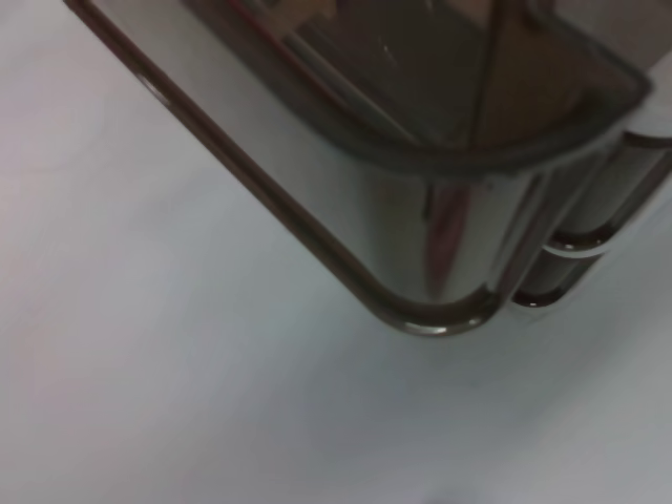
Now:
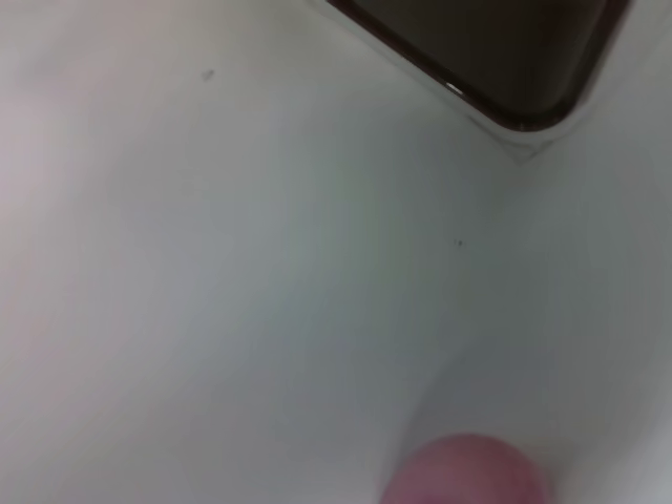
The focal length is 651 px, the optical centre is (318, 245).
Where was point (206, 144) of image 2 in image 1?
[282, 285]
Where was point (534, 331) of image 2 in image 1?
[522, 456]
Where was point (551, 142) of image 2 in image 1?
[542, 312]
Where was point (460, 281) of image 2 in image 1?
[468, 411]
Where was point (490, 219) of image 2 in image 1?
[494, 366]
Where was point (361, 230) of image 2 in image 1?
[395, 364]
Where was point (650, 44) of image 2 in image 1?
[620, 247]
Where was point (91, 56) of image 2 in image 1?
[201, 209]
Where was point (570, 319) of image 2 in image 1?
[549, 449]
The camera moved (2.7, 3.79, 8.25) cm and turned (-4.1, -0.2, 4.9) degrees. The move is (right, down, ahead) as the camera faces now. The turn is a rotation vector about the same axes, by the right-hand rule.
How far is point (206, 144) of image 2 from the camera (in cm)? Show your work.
In image 1: (282, 285)
Lens distortion: small
Without the rotation = (282, 285) rotated by (4.1, 0.2, -4.9) degrees = (286, 241)
Shift in y = 241 − 144 = 97 px
Pixels from centre = 241 − 245 = -4 px
Depth = (focal length × move down − pixels from centre × move ahead) ÷ shift = (651 × 3.79 − (-4) × 8.25) ÷ 97 = (2467.29 − (-33)) ÷ 97 = 2500.29 ÷ 97 = 25.8 cm
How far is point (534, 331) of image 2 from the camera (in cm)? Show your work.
In image 1: (522, 456)
Lens distortion: small
Without the rotation = (522, 456) rotated by (4.1, 0.2, -4.9) degrees = (536, 388)
Shift in y = 388 − 331 = 57 px
Pixels from centre = 388 − 245 = 143 px
Depth = (focal length × move down − pixels from centre × move ahead) ÷ shift = (651 × 3.79 − 143 × 8.25) ÷ 57 = (2467.29 − 1179.75) ÷ 57 = 1287.54 ÷ 57 = 22.6 cm
